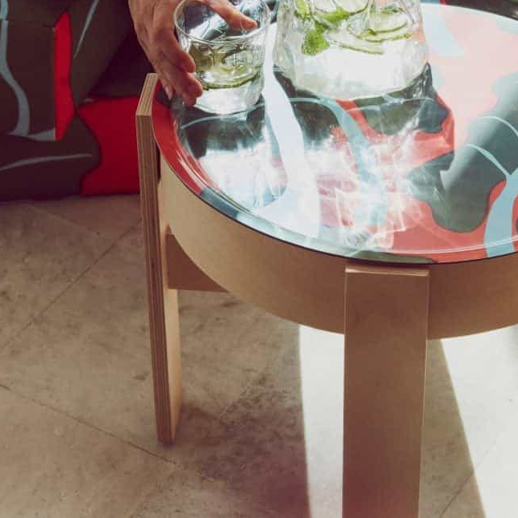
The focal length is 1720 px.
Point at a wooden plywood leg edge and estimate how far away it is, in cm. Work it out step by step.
Location: (158, 277)
Opposite edges: (145, 81), (171, 443)
Apparent size = √((171 − 145)² + (443 − 81)²) = 363 px
True size ≈ 31.3 cm
Depth = focal length × true size ÷ apparent size = 1720 × 31.3 ÷ 363 = 148.3 cm
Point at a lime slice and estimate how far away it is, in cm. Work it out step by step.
Location: (354, 42)
Opposite edges: (325, 34), (383, 50)
Apparent size = √((383 − 325)² + (50 − 34)²) = 60 px
True size ≈ 5.0 cm
Depth = focal length × true size ÷ apparent size = 1720 × 5.0 ÷ 60 = 143.3 cm
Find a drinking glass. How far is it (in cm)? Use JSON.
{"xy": [224, 48], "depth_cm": 138.1}
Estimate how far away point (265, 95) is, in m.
1.431
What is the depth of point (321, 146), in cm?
137.8
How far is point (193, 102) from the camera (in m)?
1.402
